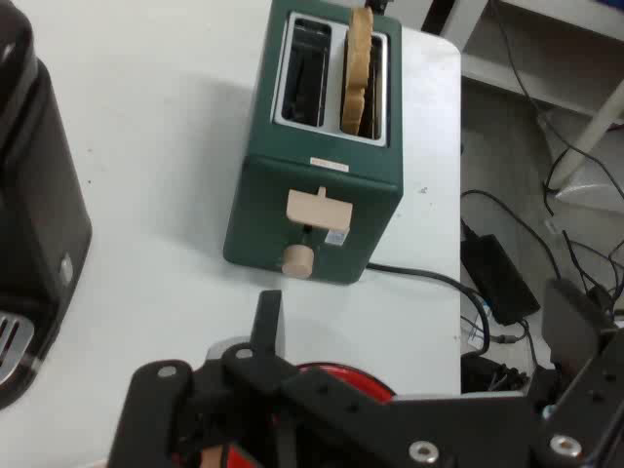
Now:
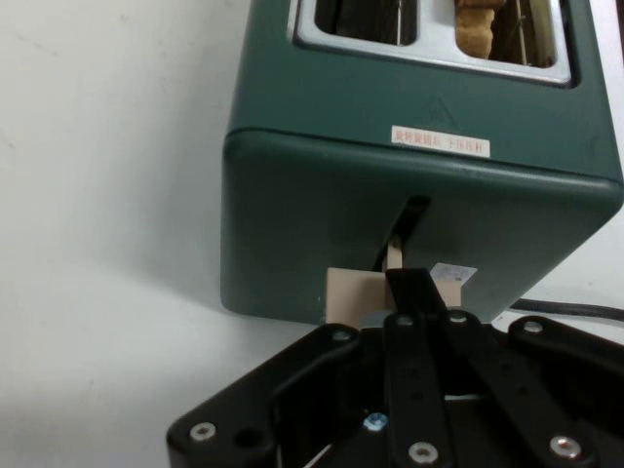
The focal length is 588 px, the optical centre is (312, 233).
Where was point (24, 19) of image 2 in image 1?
[107, 98]
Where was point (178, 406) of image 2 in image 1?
[198, 307]
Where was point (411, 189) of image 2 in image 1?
[317, 183]
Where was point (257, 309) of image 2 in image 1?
[243, 259]
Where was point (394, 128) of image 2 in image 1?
[311, 157]
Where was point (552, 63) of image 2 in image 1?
[379, 138]
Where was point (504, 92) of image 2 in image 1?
[357, 147]
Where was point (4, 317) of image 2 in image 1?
[103, 257]
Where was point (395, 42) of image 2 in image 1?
[316, 125]
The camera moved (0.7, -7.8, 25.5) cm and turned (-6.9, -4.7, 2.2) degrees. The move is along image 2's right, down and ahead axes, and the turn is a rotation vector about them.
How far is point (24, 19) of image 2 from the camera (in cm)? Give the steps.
Same point in image 1: (107, 98)
Lens distortion: small
With the camera's turn undone = (107, 98) rotated by (6.9, 4.7, -2.2) degrees = (147, 33)
Shift in x = 147 − 24 = 123 px
Pixels from centre = 147 − 312 = -165 px
Depth = (focal length × move right − pixels from centre × move ahead) / shift = (588 × 0.7 − (-165) × 25.5) / 123 = (411.6 − (-4207.5)) / 123 = 4619.1 / 123 = 37.6 cm
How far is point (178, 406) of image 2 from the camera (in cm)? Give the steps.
Same point in image 1: (198, 307)
Lens distortion: small
With the camera's turn undone = (198, 307) rotated by (6.9, 4.7, -2.2) degrees = (250, 239)
Shift in y = 239 − 406 = -167 px
Pixels from centre = 239 − 233 = 6 px
Depth = (focal length × move down − pixels from centre × move ahead) / shift = (588 × (-7.8) − 6 × 25.5) / (-167) = (-4586.4 − 153) / (-167) = -4739.4 / (-167) = 28.4 cm
